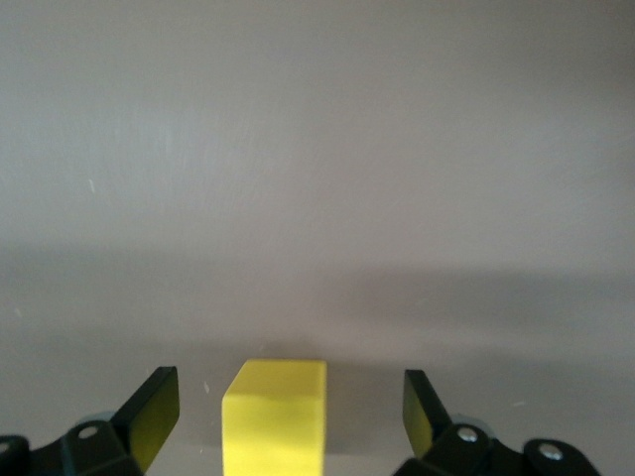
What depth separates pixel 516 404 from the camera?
0.762 ft

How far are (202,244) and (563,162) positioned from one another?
218mm

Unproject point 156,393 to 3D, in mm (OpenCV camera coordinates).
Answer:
(-55, 52, 129)

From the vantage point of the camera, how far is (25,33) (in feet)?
0.76

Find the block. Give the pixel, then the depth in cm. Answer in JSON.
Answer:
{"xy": [276, 416], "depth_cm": 18.5}

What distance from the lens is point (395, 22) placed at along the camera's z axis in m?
0.22

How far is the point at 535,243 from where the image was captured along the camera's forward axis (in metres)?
0.22

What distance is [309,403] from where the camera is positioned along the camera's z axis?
0.607ft

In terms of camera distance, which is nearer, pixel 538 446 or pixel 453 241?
pixel 538 446

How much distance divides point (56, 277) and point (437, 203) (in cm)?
24.1

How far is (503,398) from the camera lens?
232 mm

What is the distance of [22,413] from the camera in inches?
9.85

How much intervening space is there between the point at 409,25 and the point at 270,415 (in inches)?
8.81

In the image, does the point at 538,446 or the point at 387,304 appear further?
the point at 387,304

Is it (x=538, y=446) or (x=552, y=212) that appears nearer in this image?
(x=538, y=446)

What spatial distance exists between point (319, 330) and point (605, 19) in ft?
0.79

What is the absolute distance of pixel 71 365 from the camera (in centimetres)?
24.6

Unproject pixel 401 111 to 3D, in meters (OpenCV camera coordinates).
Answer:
(0.047, -0.074, 0.223)
